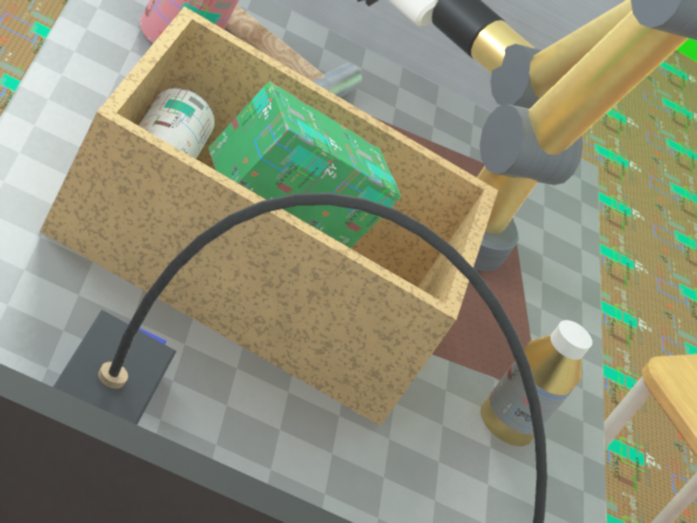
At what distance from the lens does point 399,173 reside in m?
1.34

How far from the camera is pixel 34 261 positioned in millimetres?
1193

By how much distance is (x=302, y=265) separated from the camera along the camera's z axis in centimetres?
118.1

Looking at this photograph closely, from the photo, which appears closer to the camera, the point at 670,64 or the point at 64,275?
the point at 64,275

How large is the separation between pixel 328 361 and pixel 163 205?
0.565 feet

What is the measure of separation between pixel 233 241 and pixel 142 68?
15.6cm

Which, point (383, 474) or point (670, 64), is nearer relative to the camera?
point (383, 474)

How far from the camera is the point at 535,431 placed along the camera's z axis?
3.230 ft

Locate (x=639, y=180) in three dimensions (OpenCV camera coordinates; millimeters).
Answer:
(710, -196, 3919)

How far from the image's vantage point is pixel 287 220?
3.824 ft

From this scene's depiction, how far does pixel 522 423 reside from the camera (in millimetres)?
1286

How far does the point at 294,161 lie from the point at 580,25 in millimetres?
742

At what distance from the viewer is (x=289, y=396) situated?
1217mm

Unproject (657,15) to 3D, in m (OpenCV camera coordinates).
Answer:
(0.240, -0.192, 1.253)

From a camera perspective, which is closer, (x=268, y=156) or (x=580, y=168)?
(x=268, y=156)

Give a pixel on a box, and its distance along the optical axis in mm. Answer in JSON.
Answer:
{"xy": [304, 161], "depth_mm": 1200}

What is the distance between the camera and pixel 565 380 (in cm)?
126.1

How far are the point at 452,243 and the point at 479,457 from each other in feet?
0.59
